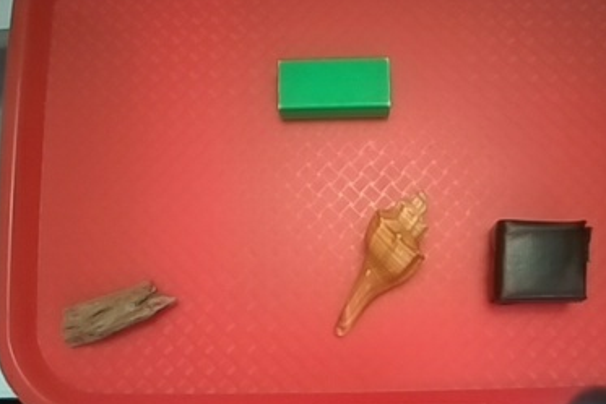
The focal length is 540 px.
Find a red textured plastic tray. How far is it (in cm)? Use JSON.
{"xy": [585, 78], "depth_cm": 30.2}
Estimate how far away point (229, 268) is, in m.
0.294
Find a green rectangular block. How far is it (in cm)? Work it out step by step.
Pixel: (332, 88)
Opposite edges: (278, 90), (390, 87)
Apparent span = √((390 - 278)² + (90 - 87)²) = 112 px
True span ≈ 6.1 cm
Depth = focal length × true span / apparent span = 540 × 6.1 / 112 = 29.4 cm
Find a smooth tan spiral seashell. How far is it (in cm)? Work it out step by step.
Pixel: (385, 262)
Opposite edges: (363, 259), (413, 275)
Apparent span = √((413 - 363)² + (275 - 259)²) = 52 px
True span ≈ 2.7 cm
Depth = focal length × true span / apparent span = 540 × 2.7 / 52 = 28.0 cm
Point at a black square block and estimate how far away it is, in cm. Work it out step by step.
Pixel: (541, 258)
Opposite edges: (495, 261), (587, 263)
Apparent span = √((587 - 495)² + (263 - 261)²) = 92 px
True span ≈ 5.0 cm
Depth = focal length × true span / apparent span = 540 × 5.0 / 92 = 29.3 cm
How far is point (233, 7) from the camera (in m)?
0.304
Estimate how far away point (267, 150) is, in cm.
29.8
